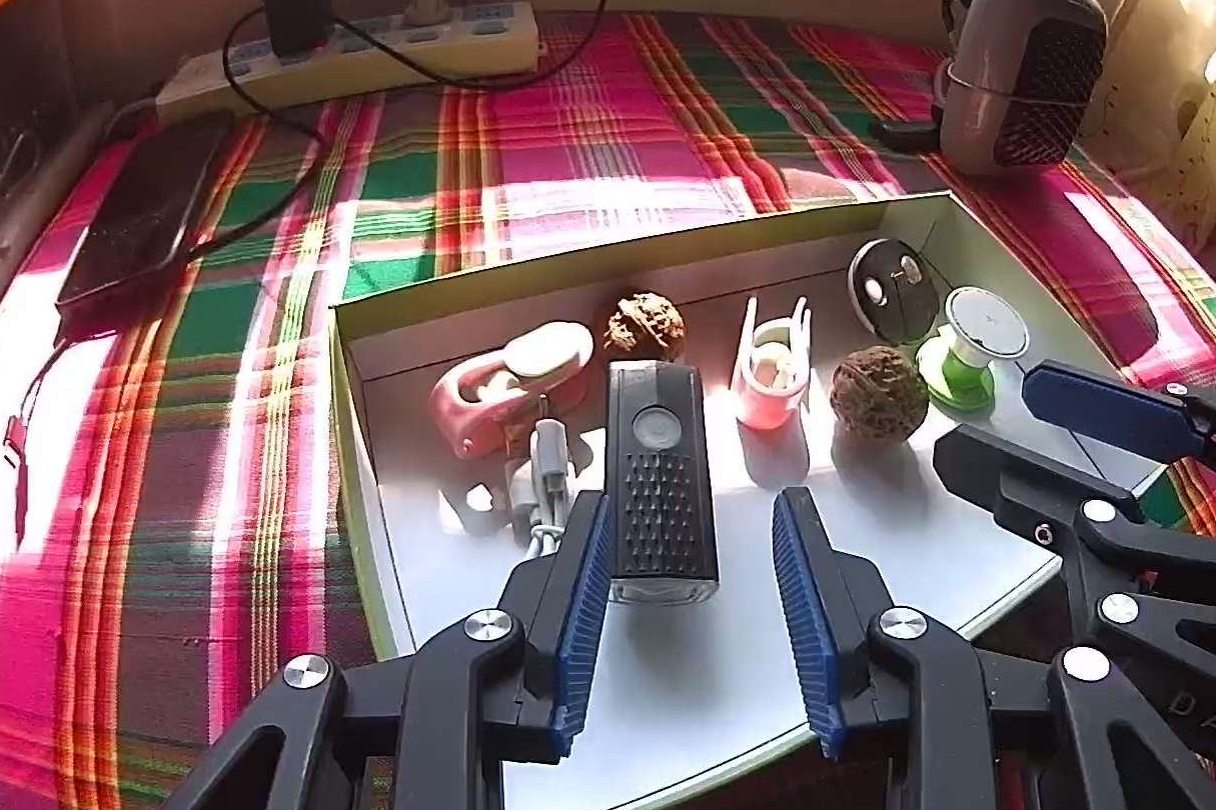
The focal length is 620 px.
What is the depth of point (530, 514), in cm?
15.7
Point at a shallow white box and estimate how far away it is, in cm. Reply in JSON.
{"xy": [892, 217], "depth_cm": 23.7}
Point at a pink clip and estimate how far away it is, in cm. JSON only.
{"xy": [774, 362], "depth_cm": 19.3}
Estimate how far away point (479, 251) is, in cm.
22.8
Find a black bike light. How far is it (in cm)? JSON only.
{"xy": [662, 482], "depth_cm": 15.0}
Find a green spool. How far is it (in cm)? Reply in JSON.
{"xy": [972, 347], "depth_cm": 19.0}
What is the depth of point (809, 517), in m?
0.107
